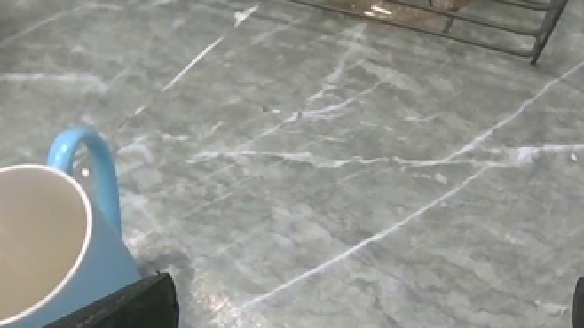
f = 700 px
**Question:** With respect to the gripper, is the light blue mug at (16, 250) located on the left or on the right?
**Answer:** left

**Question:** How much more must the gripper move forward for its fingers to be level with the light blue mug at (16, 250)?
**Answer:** 12.7 centimetres

